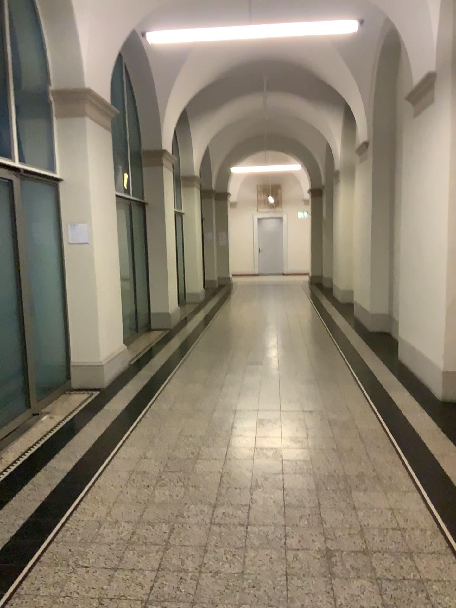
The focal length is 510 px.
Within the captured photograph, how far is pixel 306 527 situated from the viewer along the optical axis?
267cm

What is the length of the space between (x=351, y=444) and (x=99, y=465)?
5.89 ft

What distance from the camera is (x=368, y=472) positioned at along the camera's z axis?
325cm

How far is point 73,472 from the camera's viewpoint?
337 centimetres

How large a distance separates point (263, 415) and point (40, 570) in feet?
7.60

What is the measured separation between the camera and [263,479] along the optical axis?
3.20 meters

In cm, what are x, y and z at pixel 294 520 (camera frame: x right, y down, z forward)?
(37, 121, 274)

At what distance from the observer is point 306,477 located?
3.21 metres

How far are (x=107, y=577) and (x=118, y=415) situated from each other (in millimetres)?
2167

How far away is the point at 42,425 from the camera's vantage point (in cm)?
421

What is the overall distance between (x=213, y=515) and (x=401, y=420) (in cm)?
196

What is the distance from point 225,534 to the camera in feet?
8.64

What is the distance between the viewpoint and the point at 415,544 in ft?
8.25

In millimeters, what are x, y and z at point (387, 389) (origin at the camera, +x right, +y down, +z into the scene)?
(1538, 886, 4859)

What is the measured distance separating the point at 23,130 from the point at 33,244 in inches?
40.6

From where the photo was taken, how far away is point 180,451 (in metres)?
3.66

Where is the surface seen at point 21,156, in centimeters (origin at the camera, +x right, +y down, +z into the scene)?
(-181, -124, 445)
